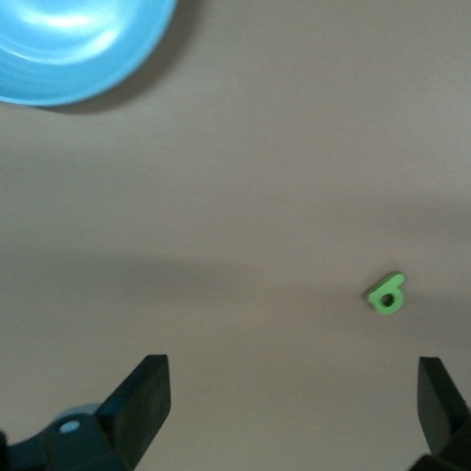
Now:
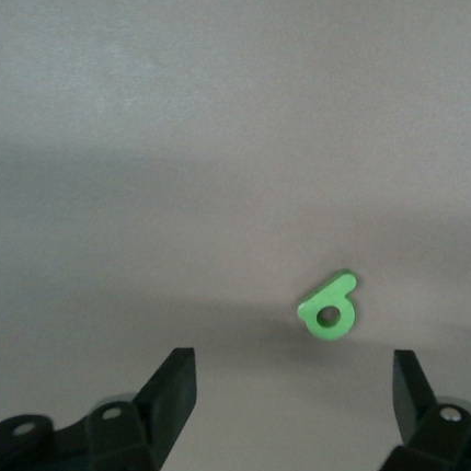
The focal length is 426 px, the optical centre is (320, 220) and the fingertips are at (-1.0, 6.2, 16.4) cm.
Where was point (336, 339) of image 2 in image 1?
[392, 313]
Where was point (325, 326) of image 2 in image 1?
[384, 306]
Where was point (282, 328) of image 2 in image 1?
[356, 308]
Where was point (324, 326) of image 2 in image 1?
[384, 306]
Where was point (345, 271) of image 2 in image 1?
[396, 272]
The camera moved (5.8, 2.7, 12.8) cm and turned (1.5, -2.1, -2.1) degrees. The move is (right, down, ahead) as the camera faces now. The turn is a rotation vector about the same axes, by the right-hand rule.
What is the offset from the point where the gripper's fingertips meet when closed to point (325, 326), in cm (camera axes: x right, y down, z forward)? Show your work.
Match in image 1: (384, 306)
Lens distortion: small
Without the rotation = (384, 306) rotated by (-1.5, 2.1, 2.1) degrees = (397, 321)
Shift in x = 397 − 325 = 72 px
Pixels from centre = 397 − 320 = 77 px
Depth = (focal length × move right − pixels from centre × move ahead) / shift = (426 × 5.8 − 77 × 12.8) / 72 = (2470.8 − 985.6) / 72 = 1485.2 / 72 = 20.6 cm
Right of the camera = (x − centre x) × depth / focal length = (325 − 320) × 20.6 / 426 = 0.2 cm
Down from the camera = (y − centre y) × depth / focal length = (326 − 220) × 20.6 / 426 = 5.1 cm
Offset = (right, down, depth) − fingertips = (0.2, 5.1, 20.6) − (-1.0, 6.2, 16.4) = (1.2, -1.1, 4.2) cm
Between the fingers? no
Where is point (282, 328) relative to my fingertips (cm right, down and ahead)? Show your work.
Match in image 1: (356, 308)
Lens distortion: small
Without the rotation = (356, 308) rotated by (-1.5, 2.1, 2.1) degrees = (369, 322)
Shift in x = 369 − 282 = 87 px
Pixels from centre = 369 − 320 = 49 px
Depth = (focal length × move right − pixels from centre × move ahead) / shift = (426 × 5.8 − 49 × 12.8) / 87 = (2470.8 − 627.2) / 87 = 1843.6 / 87 = 21.2 cm
Right of the camera = (x − centre x) × depth / focal length = (282 − 320) × 21.2 / 426 = -1.9 cm
Down from the camera = (y − centre y) × depth / focal length = (328 − 220) × 21.2 / 426 = 5.4 cm
Offset = (right, down, depth) − fingertips = (-1.9, 5.4, 21.2) − (-1.0, 6.2, 16.4) = (-0.9, -0.8, 4.8) cm
Between the fingers? no
